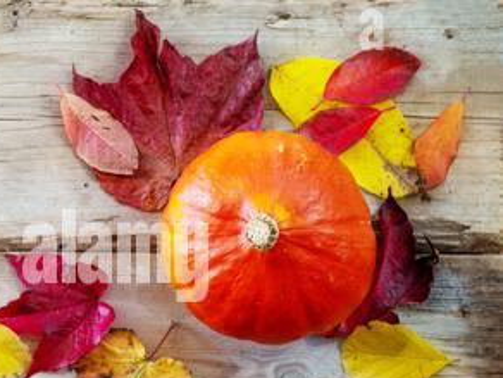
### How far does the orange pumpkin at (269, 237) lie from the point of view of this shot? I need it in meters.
0.92 m

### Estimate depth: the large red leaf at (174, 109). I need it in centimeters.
102 cm

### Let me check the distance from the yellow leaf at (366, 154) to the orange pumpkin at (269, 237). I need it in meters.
0.16 m

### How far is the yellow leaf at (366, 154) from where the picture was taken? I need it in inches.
41 in

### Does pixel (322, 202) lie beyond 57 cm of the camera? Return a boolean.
true

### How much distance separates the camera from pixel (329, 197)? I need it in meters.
0.95 m

